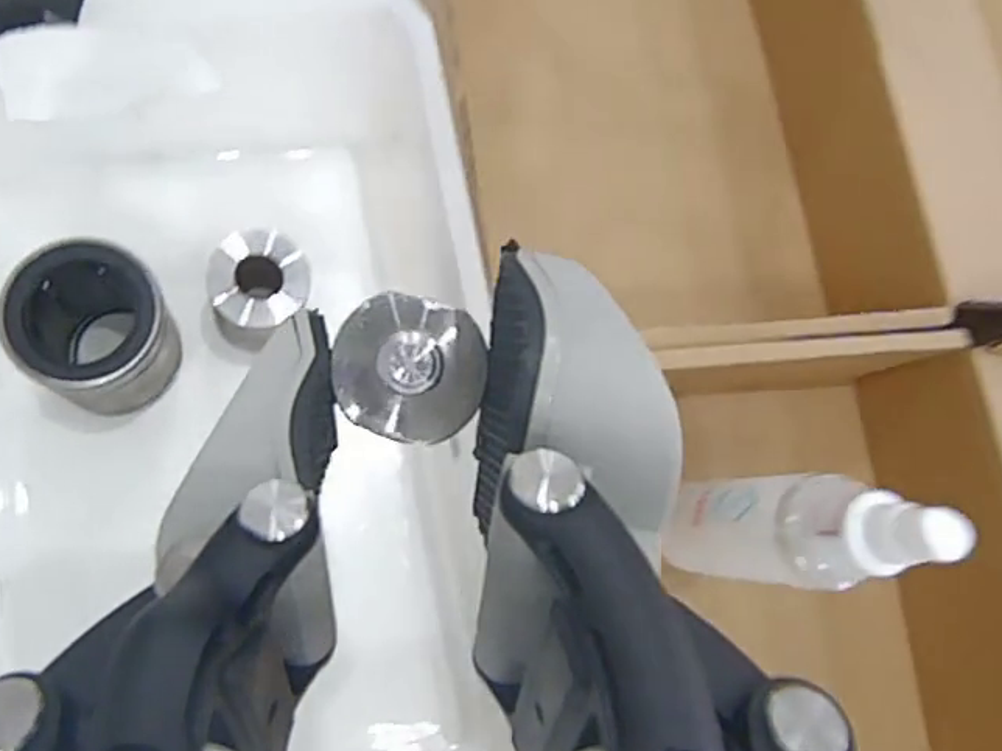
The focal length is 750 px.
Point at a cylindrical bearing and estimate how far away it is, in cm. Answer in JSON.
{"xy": [84, 325], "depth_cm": 29.4}
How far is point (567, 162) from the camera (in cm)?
36.7
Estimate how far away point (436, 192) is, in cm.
25.4
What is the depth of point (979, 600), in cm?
30.9
